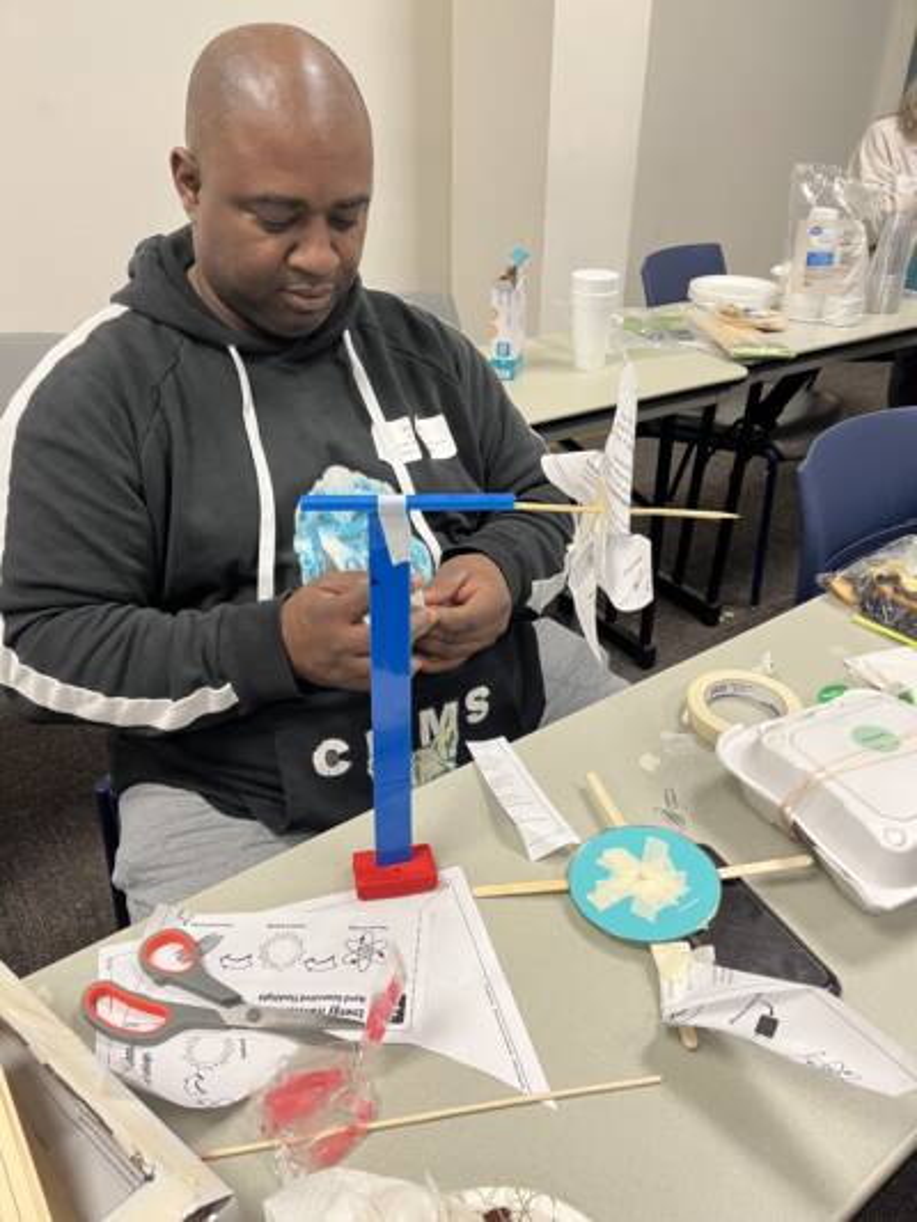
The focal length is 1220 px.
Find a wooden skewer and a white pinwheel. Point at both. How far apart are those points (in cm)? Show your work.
Wooden skewer: pixel (443, 1115), depth ≈ 71.8 cm
White pinwheel: pixel (610, 519), depth ≈ 78.4 cm
Difference in the image plane ≈ 37.1 cm
Depth difference = 78.4 − 71.8 = 6.6 cm
Straight-line distance = √(difference in the image plane² + depth difference²) = √(37.1² + 6.6²) = 37.7 cm
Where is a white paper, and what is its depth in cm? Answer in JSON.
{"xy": [335, 982], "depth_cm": 78.4}
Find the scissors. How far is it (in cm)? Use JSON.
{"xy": [182, 1016], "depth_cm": 75.4}
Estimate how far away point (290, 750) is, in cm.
106.1
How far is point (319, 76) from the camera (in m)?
1.002
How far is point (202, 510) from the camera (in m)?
1.077
